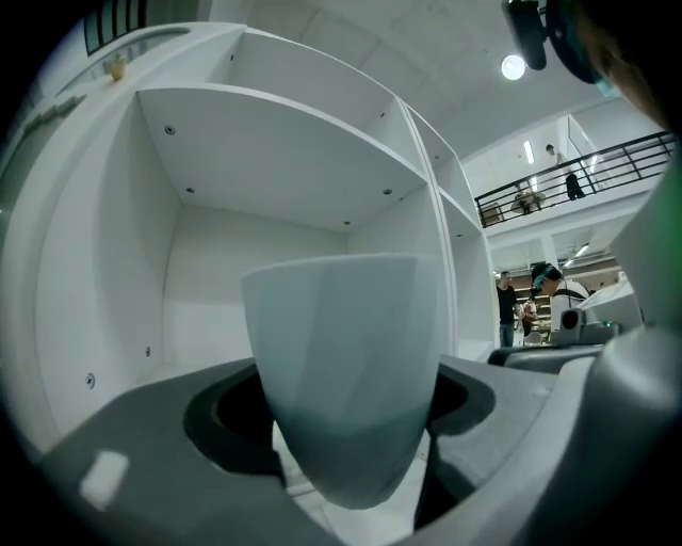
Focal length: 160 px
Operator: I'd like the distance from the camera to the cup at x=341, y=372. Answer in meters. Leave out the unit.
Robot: 0.047
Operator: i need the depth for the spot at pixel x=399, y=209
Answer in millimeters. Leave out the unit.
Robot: 266
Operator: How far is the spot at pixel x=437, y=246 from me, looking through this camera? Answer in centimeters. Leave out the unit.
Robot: 20.2
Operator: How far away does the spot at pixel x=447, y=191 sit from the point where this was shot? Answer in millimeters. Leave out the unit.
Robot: 446
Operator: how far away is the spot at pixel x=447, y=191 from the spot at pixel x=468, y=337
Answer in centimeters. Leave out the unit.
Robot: 46.0
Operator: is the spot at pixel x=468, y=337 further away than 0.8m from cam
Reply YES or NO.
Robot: NO
